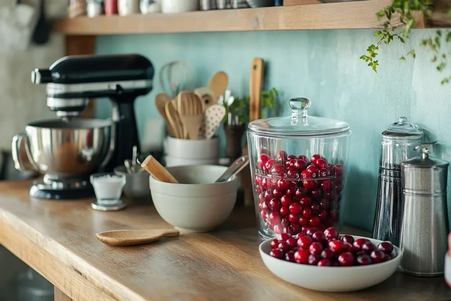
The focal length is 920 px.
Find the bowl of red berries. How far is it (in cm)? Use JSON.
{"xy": [330, 260], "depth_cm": 144.8}
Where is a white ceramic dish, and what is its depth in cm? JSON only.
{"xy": [330, 273], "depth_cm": 141.9}
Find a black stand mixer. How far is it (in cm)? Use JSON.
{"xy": [75, 101], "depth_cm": 206.9}
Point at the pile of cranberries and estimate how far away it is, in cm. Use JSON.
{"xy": [329, 249], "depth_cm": 146.0}
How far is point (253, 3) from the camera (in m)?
1.754
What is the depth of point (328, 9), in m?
1.551
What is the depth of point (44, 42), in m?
2.626
